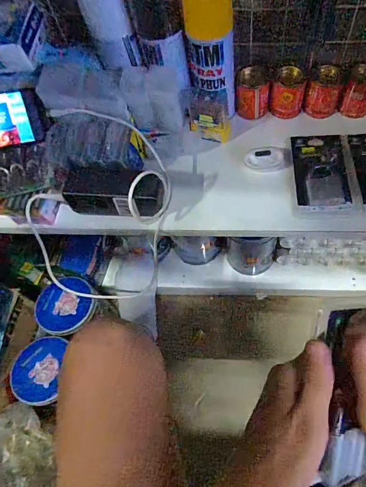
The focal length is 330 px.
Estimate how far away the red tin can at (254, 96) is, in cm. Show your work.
Opposite edges: (253, 65), (250, 120)
Physical size ≈ 9.1 cm
Size in pixels = √((253 − 250)² + (120 − 65)²) = 55 px
Distance = focal length × physical size / size in pixels = 330 × 9.1 / 55 = 54.6 cm
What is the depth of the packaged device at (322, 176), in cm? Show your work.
Opposite edges: (325, 135), (325, 209)
Physical size ≈ 11.4 cm
Size in pixels = 209 − 135 = 74 px
Distance = focal length × physical size / size in pixels = 330 × 11.4 / 74 = 50.8 cm
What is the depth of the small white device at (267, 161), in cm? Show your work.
Opposite edges: (244, 162), (285, 157)
Physical size ≈ 6.6 cm
Size in pixels = √((285 − 244)² + (162 − 157)²) = 41 px
Distance = focal length × physical size / size in pixels = 330 × 6.6 / 41 = 53.1 cm
